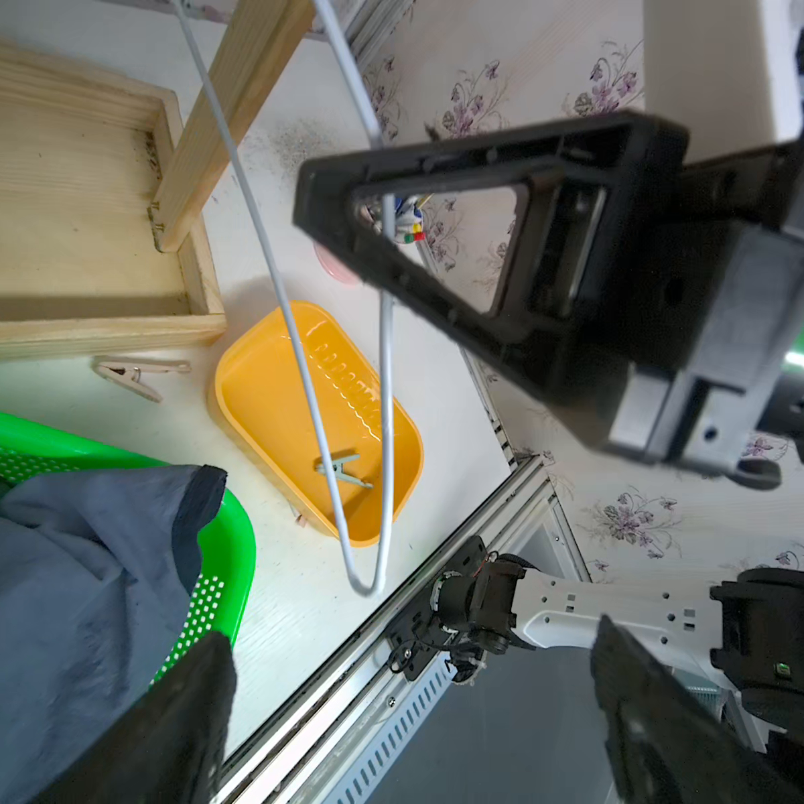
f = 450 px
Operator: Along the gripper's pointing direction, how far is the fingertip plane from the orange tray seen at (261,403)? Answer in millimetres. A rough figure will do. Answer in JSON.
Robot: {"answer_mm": 377}
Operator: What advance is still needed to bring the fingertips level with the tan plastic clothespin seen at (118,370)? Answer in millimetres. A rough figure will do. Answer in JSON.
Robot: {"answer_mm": 318}
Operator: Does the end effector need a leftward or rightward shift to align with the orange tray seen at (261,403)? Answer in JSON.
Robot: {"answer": "left"}
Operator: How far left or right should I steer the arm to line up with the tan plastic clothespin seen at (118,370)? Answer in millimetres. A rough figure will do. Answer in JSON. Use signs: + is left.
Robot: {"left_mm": 274}
